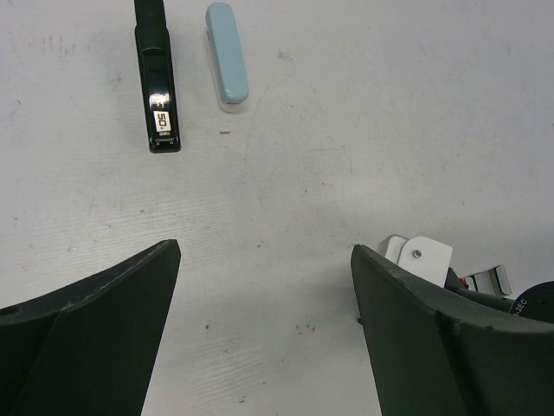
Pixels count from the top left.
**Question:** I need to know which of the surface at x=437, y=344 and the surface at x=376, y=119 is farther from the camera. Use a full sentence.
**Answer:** Of the two, the surface at x=437, y=344 and the surface at x=376, y=119, the farther is the surface at x=376, y=119.

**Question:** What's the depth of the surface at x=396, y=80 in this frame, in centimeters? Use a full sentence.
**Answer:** The surface at x=396, y=80 appears at a camera distance of 45.8 cm.

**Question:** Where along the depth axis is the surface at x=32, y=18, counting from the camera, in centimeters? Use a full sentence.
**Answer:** The surface at x=32, y=18 appears at a camera distance of 34.4 cm.

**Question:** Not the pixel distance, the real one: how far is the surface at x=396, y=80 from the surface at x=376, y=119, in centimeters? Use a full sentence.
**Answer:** The estimated distance from the surface at x=376, y=119 to the surface at x=396, y=80 is 7.1 cm.

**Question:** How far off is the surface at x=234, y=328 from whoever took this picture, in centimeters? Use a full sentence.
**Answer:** Along the camera's viewing axis, the surface at x=234, y=328 is 34.7 cm out.

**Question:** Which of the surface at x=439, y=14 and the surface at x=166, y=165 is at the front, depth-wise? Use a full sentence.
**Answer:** In this photo, of the surface at x=439, y=14 and the surface at x=166, y=165, the one closer to the camera is the surface at x=166, y=165.

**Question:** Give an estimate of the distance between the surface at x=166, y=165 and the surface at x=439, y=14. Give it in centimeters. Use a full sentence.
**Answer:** From the surface at x=166, y=165 to the surface at x=439, y=14 it is 45.9 cm.

